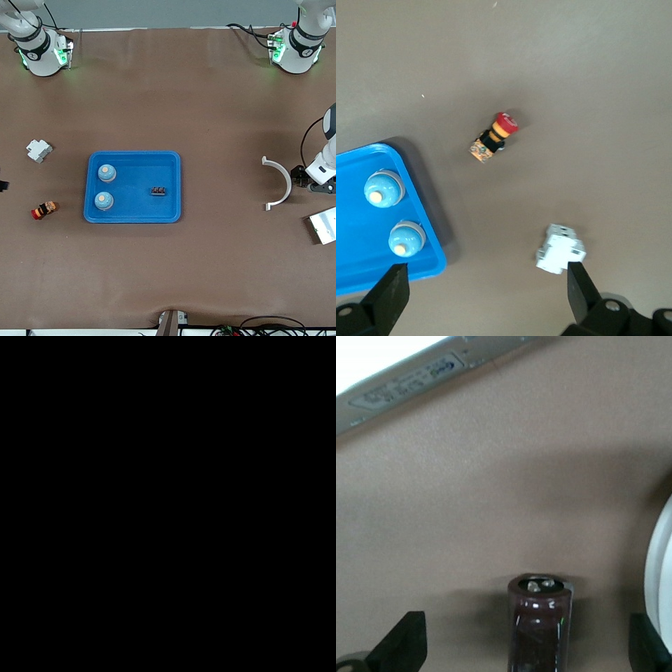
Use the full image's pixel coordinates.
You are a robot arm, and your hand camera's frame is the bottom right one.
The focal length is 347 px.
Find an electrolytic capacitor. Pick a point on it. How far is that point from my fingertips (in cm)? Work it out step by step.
Where the fingertips would meet: at (527, 631), depth ≈ 16.4 cm
Electrolytic capacitor: at (538, 640), depth ≈ 15.1 cm
Ahead = object depth − fingertip depth = 15.1 − 16.4 = -1.3 cm
Right of the fingertips ≈ 0.6 cm
Down from the fingertips ≈ -0.1 cm
Straight-line distance = √(ahead² + right² + down²) = √((-1.3)² + 0.6² + (-0.1)²) = 1.4 cm
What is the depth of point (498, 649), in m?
0.179
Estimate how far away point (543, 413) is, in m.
0.164
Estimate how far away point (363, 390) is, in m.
0.134
